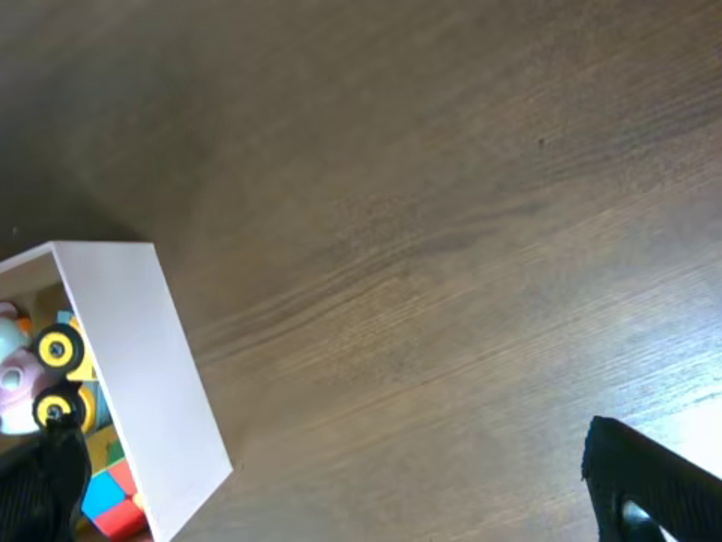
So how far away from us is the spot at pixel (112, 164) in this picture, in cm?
36.9 cm

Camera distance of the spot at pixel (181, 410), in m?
0.329 m

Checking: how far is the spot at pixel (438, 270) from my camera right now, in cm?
33.6 cm

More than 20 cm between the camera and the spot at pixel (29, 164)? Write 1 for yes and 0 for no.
1

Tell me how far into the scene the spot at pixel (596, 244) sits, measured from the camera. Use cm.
32.2 cm

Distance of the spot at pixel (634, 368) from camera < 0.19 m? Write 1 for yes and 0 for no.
0

